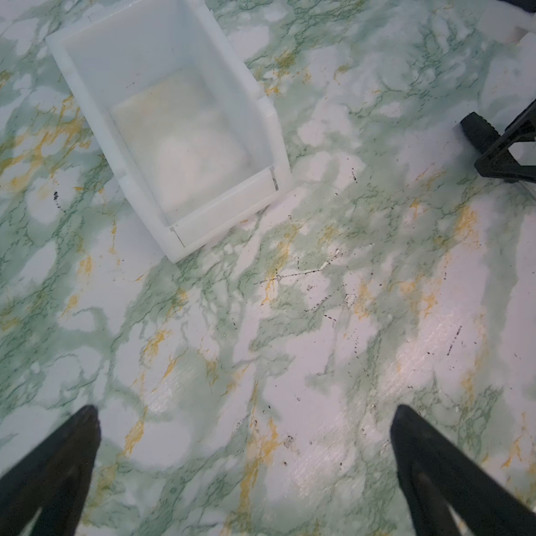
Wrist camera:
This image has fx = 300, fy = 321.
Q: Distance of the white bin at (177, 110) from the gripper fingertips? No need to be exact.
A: 11 inches
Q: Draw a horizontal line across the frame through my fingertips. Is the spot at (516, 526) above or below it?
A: below
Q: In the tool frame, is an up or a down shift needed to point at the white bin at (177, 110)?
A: up
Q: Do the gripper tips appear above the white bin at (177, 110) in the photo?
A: no
